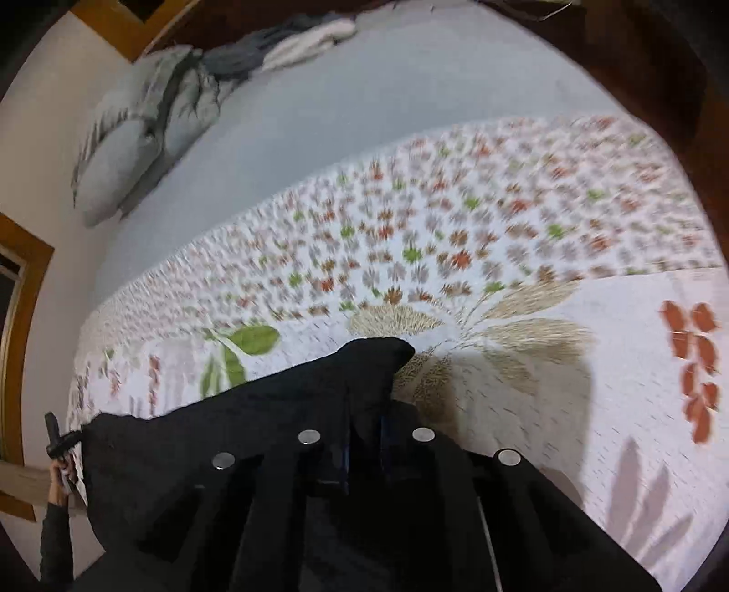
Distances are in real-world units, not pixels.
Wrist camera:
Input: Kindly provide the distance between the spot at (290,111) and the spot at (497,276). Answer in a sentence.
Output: The spot at (497,276) lies at a distance from the spot at (290,111) of about 485 mm.
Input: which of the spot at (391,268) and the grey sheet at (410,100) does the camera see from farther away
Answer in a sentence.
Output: Between the spot at (391,268) and the grey sheet at (410,100), the object deeper in the scene is the grey sheet at (410,100).
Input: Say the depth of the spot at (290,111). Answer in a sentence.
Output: The distance between the lens and the spot at (290,111) is 415 mm.
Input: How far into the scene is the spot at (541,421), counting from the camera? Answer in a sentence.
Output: The spot at (541,421) lies at roughly 124 mm from the camera.
